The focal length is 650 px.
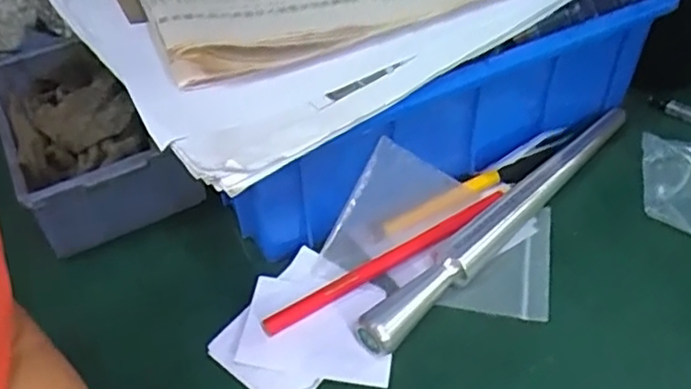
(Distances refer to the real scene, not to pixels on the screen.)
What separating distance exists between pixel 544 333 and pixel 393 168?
113 mm

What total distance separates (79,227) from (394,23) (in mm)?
206

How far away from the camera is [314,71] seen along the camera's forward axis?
33.7 centimetres

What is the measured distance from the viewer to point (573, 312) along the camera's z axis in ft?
1.08

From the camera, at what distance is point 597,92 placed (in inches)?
16.00

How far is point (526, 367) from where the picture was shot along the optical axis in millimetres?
310

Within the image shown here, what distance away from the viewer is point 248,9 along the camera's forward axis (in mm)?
345

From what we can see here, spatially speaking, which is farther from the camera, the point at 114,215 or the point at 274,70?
the point at 114,215

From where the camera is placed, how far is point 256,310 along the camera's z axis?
13.11 inches

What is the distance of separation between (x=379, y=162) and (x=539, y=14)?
0.389 feet

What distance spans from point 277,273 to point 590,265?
0.549 feet

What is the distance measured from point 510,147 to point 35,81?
320mm

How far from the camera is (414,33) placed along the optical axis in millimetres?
347

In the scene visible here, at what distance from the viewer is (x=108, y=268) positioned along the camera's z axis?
14.82 inches

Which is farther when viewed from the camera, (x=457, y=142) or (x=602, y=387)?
(x=457, y=142)

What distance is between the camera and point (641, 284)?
0.34 meters

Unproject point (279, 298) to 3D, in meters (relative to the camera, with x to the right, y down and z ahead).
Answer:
(-0.034, 0.053, 0.337)

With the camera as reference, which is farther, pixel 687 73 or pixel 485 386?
pixel 687 73

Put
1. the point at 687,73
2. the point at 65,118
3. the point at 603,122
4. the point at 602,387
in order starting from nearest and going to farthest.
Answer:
the point at 602,387 → the point at 65,118 → the point at 603,122 → the point at 687,73

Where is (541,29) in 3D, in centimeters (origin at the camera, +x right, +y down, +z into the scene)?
(10.7, -9.0, 35.9)

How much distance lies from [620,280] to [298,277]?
0.555 feet

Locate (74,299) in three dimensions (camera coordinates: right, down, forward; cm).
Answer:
(-14.9, 5.8, 36.0)

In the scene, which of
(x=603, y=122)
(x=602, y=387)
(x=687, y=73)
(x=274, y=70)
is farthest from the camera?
(x=687, y=73)
